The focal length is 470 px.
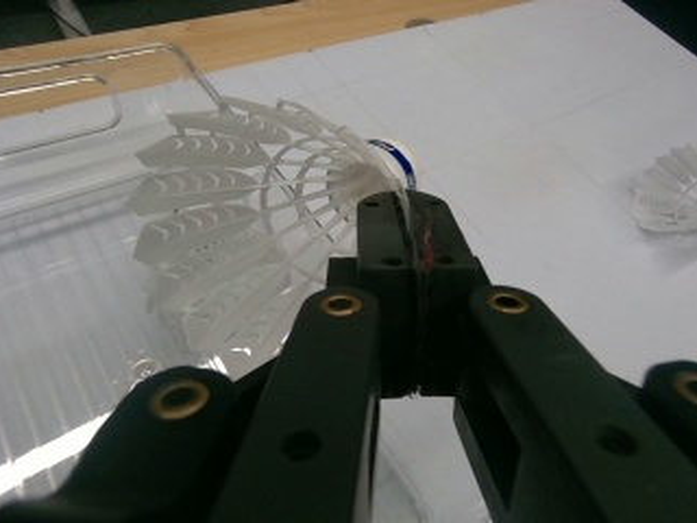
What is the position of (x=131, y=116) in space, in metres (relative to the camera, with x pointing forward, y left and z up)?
(0.314, 0.141, 0.095)

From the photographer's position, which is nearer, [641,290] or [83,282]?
[83,282]

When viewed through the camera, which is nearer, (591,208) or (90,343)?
(90,343)

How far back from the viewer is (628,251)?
0.32 m

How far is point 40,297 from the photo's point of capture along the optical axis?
0.23m

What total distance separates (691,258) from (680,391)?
1.088ft

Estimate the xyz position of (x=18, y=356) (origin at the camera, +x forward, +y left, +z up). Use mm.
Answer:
(218, 148, -43)

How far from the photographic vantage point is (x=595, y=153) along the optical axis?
0.37 meters

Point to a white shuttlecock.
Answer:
(238, 219)

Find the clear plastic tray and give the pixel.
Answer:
(9, 327)

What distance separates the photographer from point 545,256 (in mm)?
302

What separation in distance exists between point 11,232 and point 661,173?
41.3 cm

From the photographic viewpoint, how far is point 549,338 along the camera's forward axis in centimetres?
6.9

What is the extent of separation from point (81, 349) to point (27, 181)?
11.3 centimetres

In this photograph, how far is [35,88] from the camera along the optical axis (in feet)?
1.06

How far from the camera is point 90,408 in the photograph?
209 mm

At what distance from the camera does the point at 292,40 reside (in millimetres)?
417

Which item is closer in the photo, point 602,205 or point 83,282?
point 83,282
